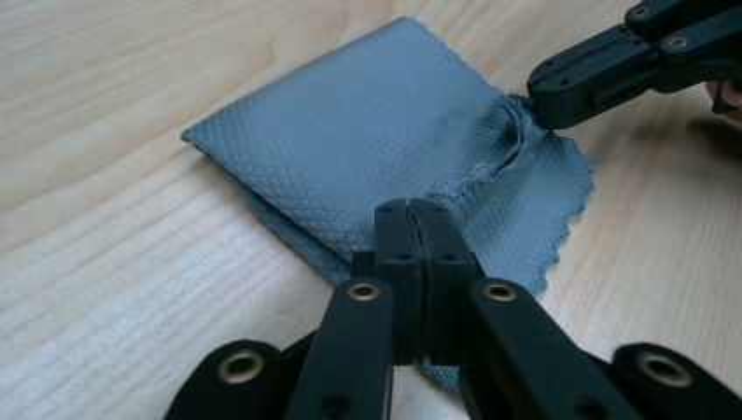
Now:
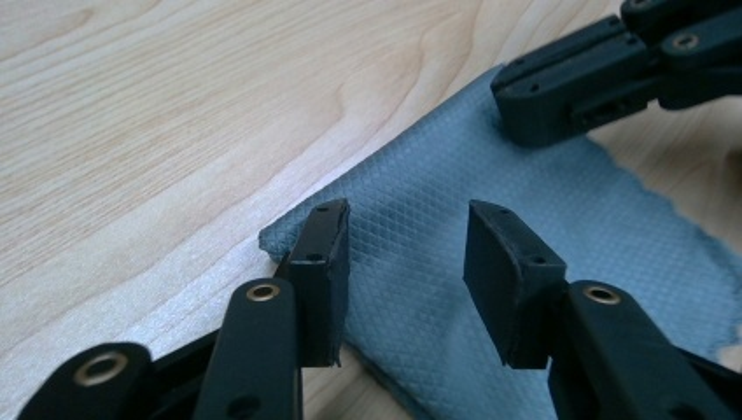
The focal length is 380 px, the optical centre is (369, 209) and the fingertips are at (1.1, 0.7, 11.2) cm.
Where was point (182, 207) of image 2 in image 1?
[128, 127]
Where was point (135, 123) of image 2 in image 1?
[81, 61]
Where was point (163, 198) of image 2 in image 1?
[109, 121]
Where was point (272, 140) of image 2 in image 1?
[209, 79]
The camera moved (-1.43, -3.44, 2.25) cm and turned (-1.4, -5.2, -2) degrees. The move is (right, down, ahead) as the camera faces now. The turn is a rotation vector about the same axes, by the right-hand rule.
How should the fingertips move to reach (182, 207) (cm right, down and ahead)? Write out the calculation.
In image 1: (128, 127)
Lens distortion: small
With the camera's turn undone = (128, 127) rotated by (1.4, 5.2, 2) degrees = (176, 114)
Disparity in y = 114 - 207 = -93 px
Pixels from centre = 114 - 209 = -95 px
Depth = (focal length * move down - pixels from centre * move ahead) / disparity = (380 * (-3.44) - (-95) * 2.25) / (-93) = (-1307.2 - (-213.75)) / (-93) = -1093.45 / (-93) = 11.8 cm
Right of the camera = (x - centre x) * depth / focal length = (182 - 369) * 11.8 / 380 = -5.8 cm
Down from the camera = (y - centre y) * depth / focal length = (207 - 209) * 11.8 / 380 = -0.1 cm
Offset = (right, down, depth) - fingertips = (-5.8, -0.1, 11.8) - (1.1, 0.7, 11.2) = (-6.9, -0.8, 0.6) cm
Between the fingers? no
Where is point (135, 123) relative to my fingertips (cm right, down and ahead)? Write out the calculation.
In image 1: (81, 61)
Lens distortion: small
With the camera's turn undone = (81, 61) rotated by (1.4, 5.2, 2) degrees = (135, 51)
Disparity in y = 51 - 123 = -72 px
Pixels from centre = 51 - 209 = -158 px
Depth = (focal length * move down - pixels from centre * move ahead) / disparity = (380 * (-3.44) - (-158) * 2.25) / (-72) = (-1307.2 - (-355.5)) / (-72) = -951.7 / (-72) = 13.2 cm
Right of the camera = (x - centre x) * depth / focal length = (135 - 369) * 13.2 / 380 = -8.1 cm
Down from the camera = (y - centre y) * depth / focal length = (123 - 209) * 13.2 / 380 = -3.0 cm
Offset = (right, down, depth) - fingertips = (-8.1, -3.0, 13.2) - (1.1, 0.7, 11.2) = (-9.2, -3.7, 2.0) cm
Between the fingers? no
